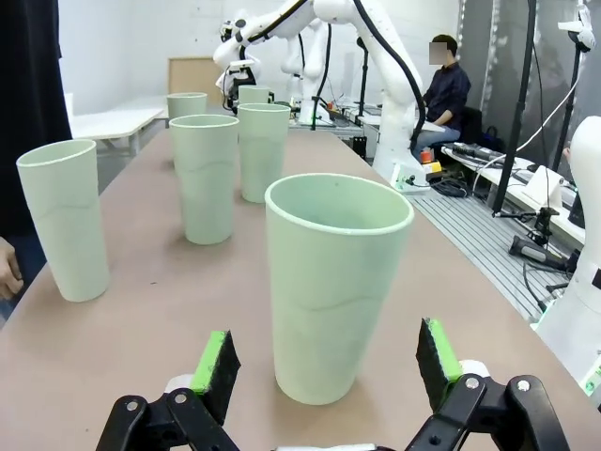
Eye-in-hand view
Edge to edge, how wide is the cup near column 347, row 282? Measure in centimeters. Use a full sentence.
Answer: To fit around the cup near column 347, row 282, the fingers should spread 7.2 centimeters.
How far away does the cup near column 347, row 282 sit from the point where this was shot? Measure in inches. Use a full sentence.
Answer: The z-distance from the camera to the cup near column 347, row 282 is 7.0 inches.
